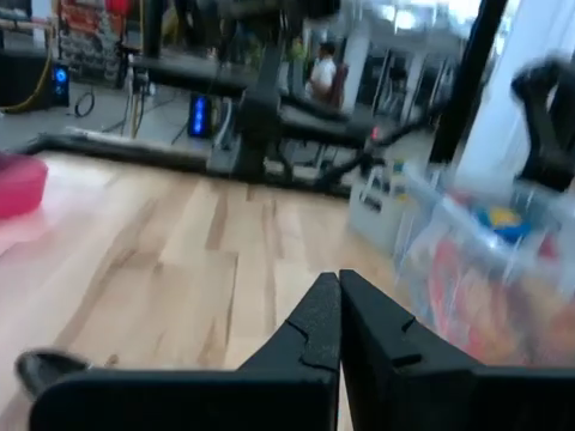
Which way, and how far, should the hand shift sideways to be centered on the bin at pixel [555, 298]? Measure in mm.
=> 173 mm right.
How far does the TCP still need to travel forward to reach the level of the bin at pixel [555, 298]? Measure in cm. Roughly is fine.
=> 14 cm.
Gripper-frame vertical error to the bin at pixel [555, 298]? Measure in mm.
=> 92 mm down.
